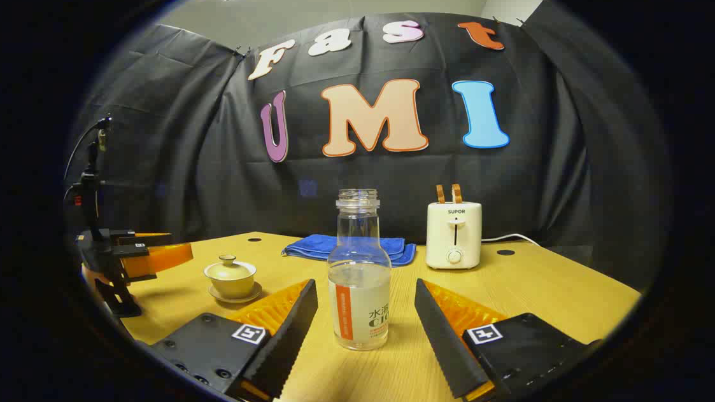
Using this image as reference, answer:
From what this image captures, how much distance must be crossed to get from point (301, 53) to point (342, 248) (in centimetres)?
110.0

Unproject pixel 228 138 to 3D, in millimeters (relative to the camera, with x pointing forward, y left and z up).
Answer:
(901, 712, 374)

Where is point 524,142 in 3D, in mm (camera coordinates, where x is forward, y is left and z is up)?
(496, -570, 227)

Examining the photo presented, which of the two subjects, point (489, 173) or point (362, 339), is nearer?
point (362, 339)

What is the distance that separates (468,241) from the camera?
376 mm

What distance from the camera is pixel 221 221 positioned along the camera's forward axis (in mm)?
963

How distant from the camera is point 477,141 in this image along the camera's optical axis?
22.05 inches

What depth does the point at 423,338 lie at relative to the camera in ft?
0.605

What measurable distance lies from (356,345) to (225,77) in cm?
156.0

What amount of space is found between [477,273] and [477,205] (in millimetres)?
169

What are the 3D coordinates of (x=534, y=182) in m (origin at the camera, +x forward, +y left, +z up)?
(0.497, -0.602, 0.065)

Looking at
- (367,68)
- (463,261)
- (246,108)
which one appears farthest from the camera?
(246,108)

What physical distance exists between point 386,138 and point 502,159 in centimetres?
41.1

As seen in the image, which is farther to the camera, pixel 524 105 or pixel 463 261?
pixel 524 105

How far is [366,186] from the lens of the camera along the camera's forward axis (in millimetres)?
696

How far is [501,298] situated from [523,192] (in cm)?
47.9

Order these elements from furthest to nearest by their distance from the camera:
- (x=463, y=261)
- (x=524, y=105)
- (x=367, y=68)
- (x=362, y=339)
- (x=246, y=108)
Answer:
(x=246, y=108) → (x=367, y=68) → (x=524, y=105) → (x=463, y=261) → (x=362, y=339)

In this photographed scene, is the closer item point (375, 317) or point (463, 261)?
point (375, 317)

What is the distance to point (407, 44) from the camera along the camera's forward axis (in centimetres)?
58.9

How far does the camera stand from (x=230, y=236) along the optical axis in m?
0.737

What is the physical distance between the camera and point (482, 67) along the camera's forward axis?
0.508 m

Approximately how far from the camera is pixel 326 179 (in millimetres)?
740

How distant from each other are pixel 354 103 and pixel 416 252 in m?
0.630
